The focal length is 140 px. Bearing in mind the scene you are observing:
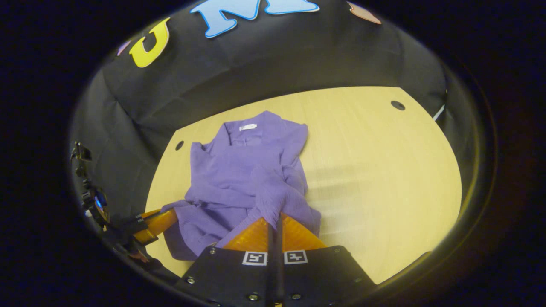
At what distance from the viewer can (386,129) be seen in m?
0.263

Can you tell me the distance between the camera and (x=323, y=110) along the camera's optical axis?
1.202 feet

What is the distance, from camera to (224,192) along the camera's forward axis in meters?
0.263

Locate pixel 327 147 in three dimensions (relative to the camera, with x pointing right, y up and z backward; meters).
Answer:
(0.123, 0.024, -0.294)

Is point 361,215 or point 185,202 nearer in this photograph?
point 361,215

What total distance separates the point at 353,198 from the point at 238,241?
0.217m

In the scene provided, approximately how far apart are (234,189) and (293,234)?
19.1cm

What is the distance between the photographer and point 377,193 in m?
0.198

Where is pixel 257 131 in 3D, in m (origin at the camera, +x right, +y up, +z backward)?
(-0.048, 0.084, -0.385)

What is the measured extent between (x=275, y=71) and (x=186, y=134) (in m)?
0.488

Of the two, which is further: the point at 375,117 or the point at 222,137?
the point at 222,137

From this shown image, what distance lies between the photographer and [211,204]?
0.257m

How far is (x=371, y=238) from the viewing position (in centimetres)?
15.2

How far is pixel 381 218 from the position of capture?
0.548ft

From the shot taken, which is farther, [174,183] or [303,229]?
[174,183]

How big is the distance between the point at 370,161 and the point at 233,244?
0.291m

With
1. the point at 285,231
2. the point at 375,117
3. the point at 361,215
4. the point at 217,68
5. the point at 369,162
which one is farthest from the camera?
the point at 217,68

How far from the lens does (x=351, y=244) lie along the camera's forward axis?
16.2 cm

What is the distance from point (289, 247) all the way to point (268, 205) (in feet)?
0.217

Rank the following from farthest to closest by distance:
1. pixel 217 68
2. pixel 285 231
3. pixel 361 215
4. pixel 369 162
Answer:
pixel 217 68 → pixel 369 162 → pixel 361 215 → pixel 285 231

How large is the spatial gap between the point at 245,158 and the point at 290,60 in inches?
14.76

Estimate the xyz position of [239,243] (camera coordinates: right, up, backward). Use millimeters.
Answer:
(-26, -74, -83)

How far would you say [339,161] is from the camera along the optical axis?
0.265 meters
